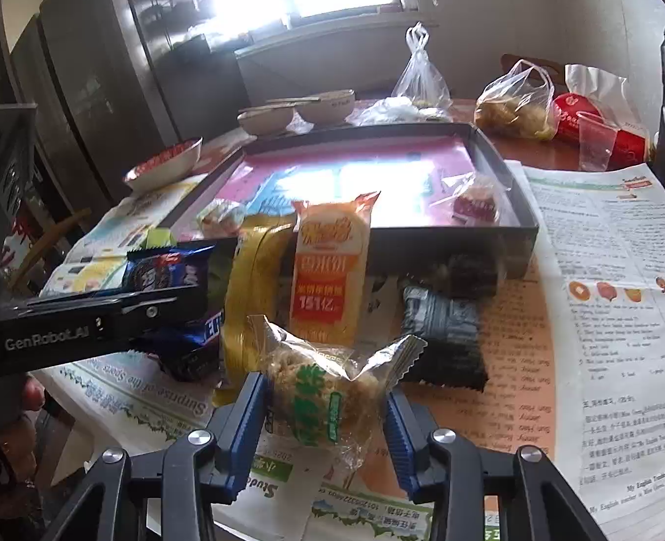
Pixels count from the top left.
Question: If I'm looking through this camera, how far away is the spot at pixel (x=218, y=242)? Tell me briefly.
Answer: The estimated depth of the spot at pixel (x=218, y=242) from the camera is 201 millimeters.

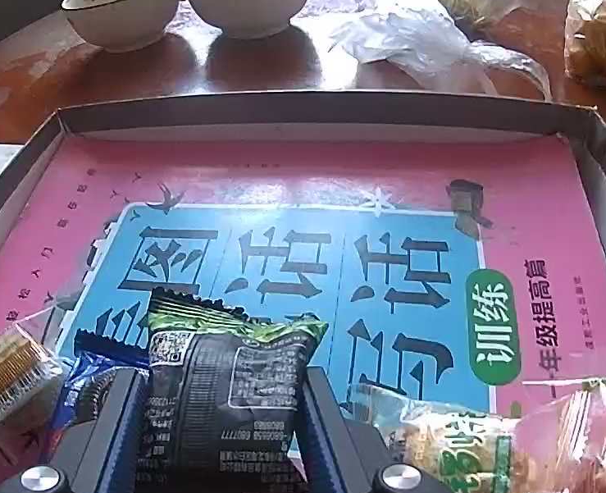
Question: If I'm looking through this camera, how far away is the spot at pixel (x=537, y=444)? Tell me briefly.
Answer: The estimated depth of the spot at pixel (x=537, y=444) from the camera is 113 millimeters.

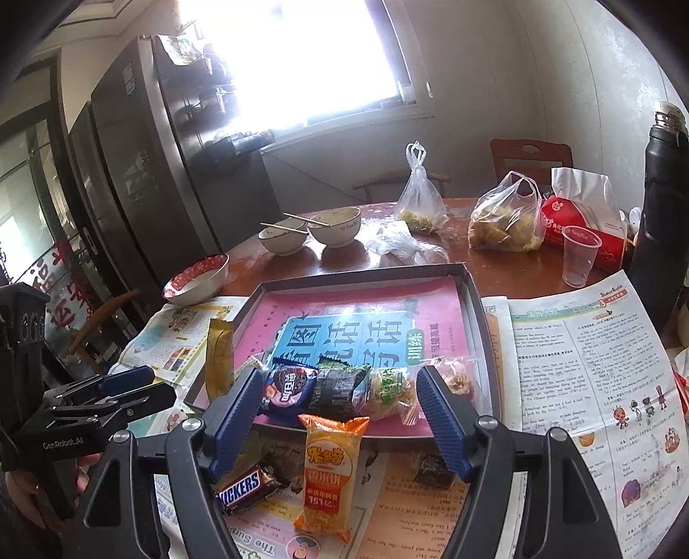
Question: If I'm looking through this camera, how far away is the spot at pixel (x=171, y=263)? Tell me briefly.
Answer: The estimated depth of the spot at pixel (x=171, y=263) from the camera is 1008 millimeters.

